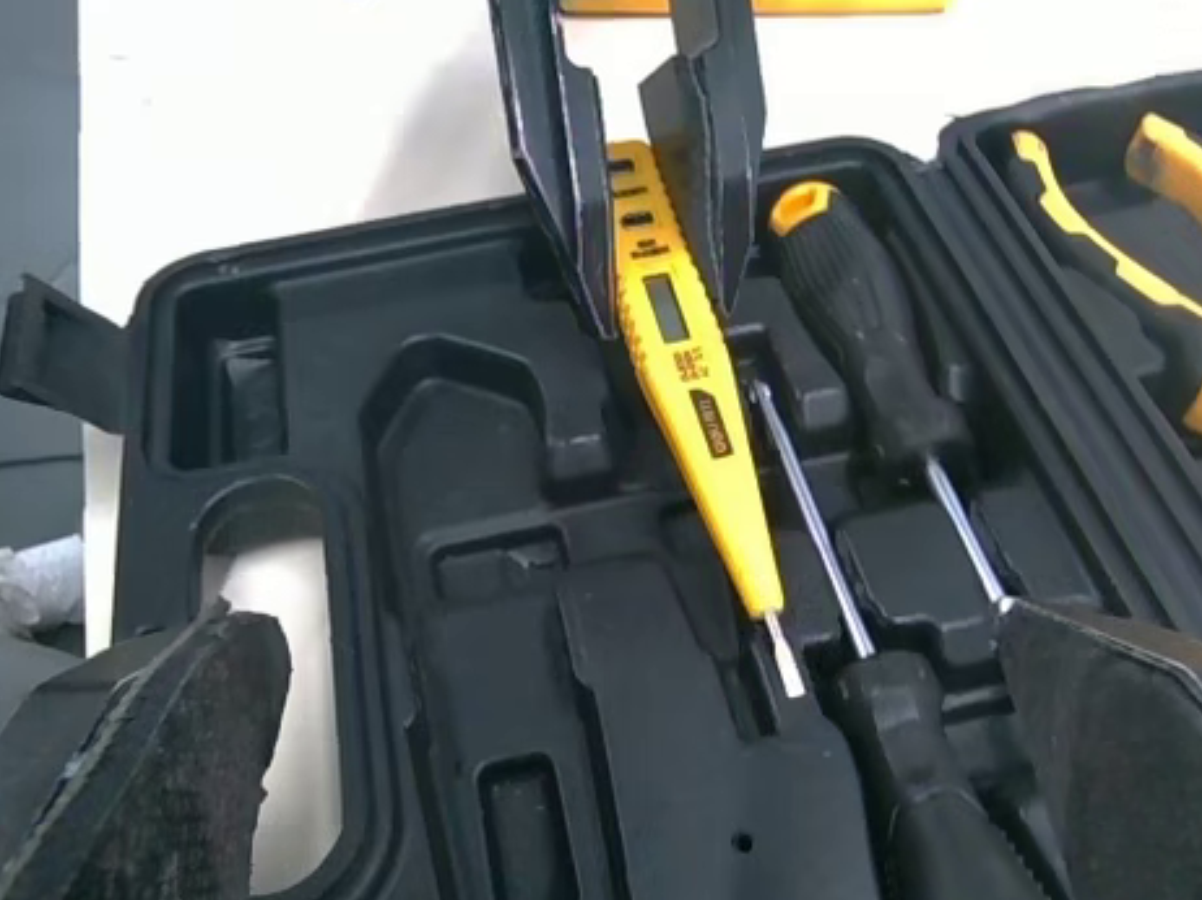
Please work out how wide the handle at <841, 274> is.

My estimate is 2.1 cm.

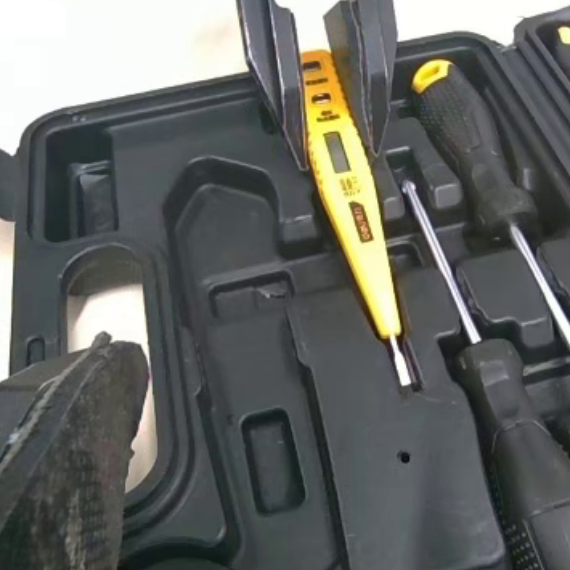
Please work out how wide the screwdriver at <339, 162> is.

My estimate is 1.5 cm.

